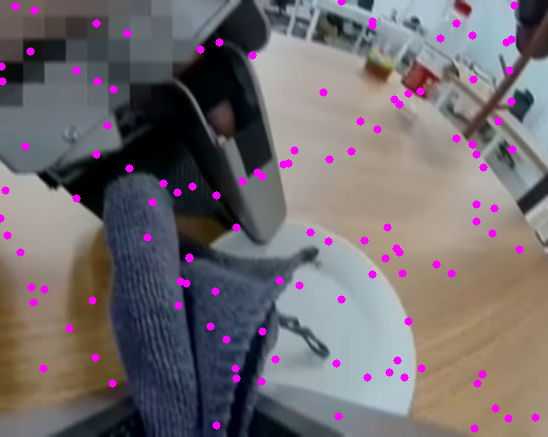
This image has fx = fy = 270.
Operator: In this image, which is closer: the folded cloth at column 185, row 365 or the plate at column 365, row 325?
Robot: The folded cloth, by the look of it.
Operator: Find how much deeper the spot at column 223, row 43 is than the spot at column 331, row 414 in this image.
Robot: Just about 3.1 centimeters.
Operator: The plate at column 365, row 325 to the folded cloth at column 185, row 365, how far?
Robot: Best guess: 13.2 centimeters.
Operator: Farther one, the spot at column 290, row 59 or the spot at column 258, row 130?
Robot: My answer is the spot at column 290, row 59.
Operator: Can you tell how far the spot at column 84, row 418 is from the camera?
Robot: Close to 5.1 centimeters.
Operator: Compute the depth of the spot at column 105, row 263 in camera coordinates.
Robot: Close to 13.2 centimeters.
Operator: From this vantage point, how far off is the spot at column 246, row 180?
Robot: 12.7 centimeters or so.
